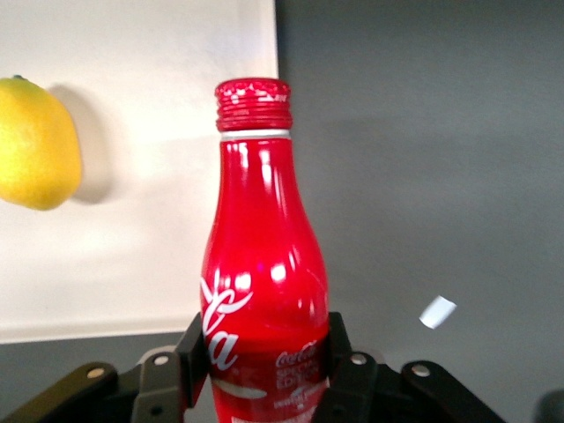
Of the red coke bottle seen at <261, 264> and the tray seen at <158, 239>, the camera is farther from the tray.
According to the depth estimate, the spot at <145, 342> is 28.6 cm from the camera.
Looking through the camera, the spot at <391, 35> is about 23.6 cm away.
